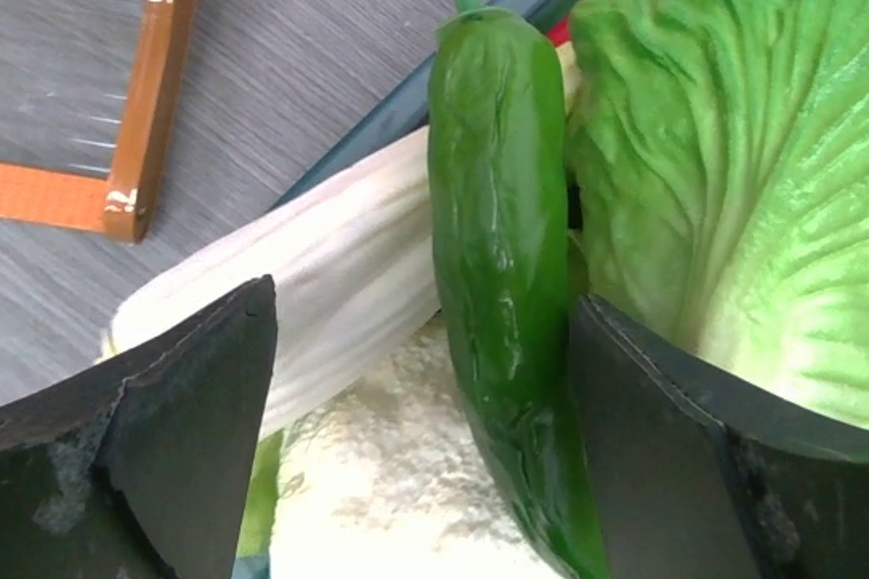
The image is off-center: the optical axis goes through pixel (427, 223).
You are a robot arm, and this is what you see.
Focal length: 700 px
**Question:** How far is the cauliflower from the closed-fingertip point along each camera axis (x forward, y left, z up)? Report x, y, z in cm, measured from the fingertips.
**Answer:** (3.4, 0.8, -5.5)

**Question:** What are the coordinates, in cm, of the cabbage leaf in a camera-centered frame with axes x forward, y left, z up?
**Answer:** (12.0, -7.7, 1.1)

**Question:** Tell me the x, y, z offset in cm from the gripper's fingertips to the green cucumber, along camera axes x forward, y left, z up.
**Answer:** (-1.7, -1.8, 1.4)

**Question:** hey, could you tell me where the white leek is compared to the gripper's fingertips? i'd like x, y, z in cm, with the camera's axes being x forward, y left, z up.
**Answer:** (2.0, 2.1, 0.4)

